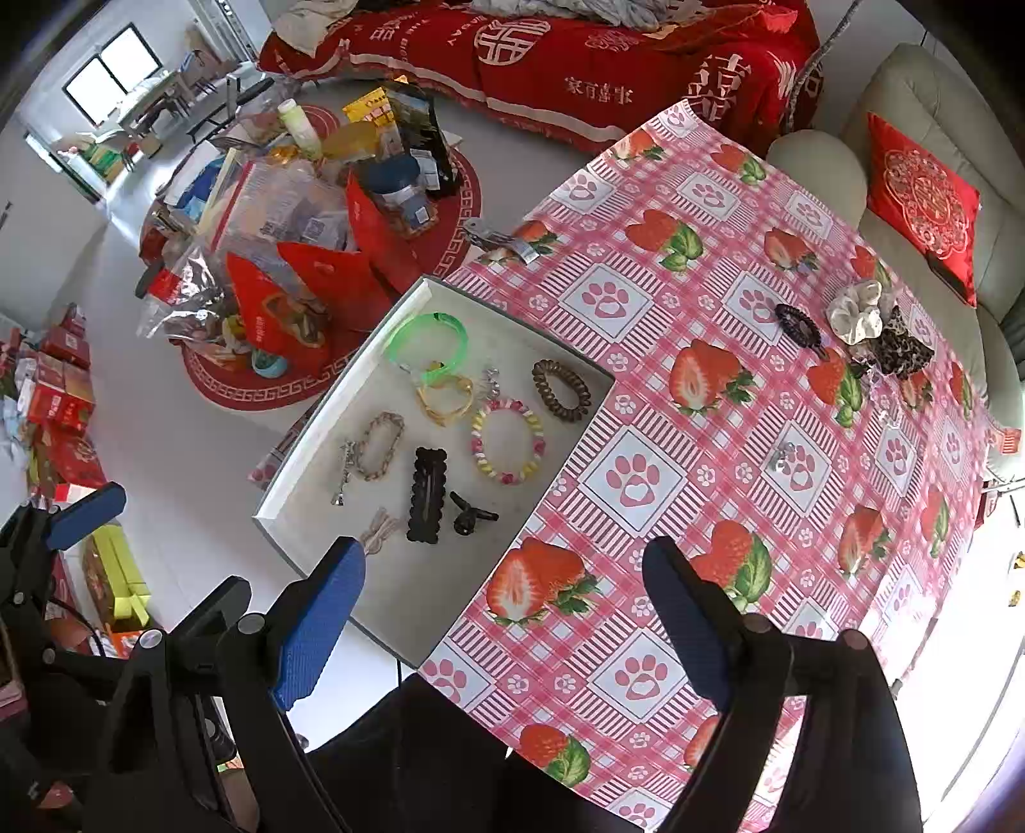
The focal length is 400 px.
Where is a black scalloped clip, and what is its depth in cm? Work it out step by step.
Location: (428, 470)
Edge pixels: (422, 541), (432, 449)
Span in pixels = sqrt((432 - 422)^2 + (541 - 449)^2) = 93 px
True span: about 7.9 cm
Distance = focal length * true span / span in pixels = 400 * 7.9 / 93 = 34.0 cm
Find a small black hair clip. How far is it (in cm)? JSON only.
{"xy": [464, 525], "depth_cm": 31.6}
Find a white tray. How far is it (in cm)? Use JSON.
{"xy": [418, 588], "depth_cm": 31.8}
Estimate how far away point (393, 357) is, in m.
0.360
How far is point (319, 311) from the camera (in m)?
0.590
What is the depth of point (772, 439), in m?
0.315
